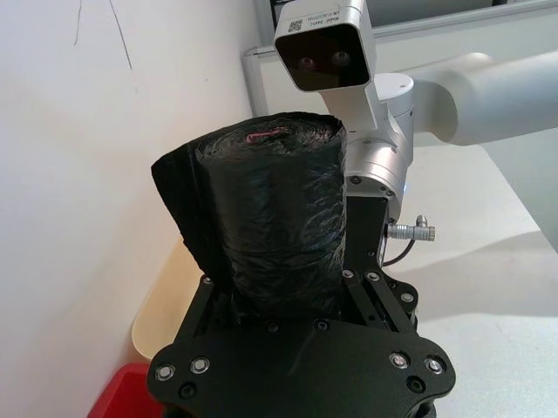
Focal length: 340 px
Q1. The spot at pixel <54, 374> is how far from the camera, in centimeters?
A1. Approximately 28.8 centimeters.

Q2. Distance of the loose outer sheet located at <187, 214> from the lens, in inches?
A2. Approximately 4.6 inches.

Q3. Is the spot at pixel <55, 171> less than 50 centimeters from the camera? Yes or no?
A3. Yes.

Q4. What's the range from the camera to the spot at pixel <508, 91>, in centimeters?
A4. Approximately 28.1 centimeters.

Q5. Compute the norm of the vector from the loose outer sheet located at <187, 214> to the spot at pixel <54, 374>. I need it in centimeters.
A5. Approximately 27.1 centimeters.

